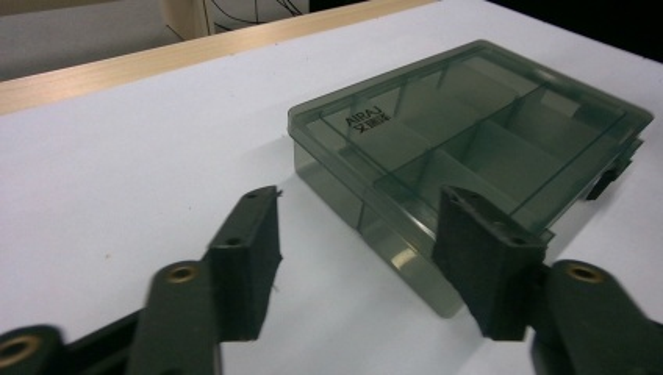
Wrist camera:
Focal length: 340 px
Could you figure out which of pixel (32,228) and pixel (477,100) is farther away? Reply in plain English. Pixel (477,100), by depth.
Could you figure out which of pixel (186,325) and pixel (113,25) is farther away? Reply in plain English. Pixel (113,25), by depth.
Could you figure out which of pixel (546,330) and pixel (136,261) is farther away? Reply in plain English. Pixel (136,261), by depth.
is the camera less than 0.1 m away from pixel (573,157) no
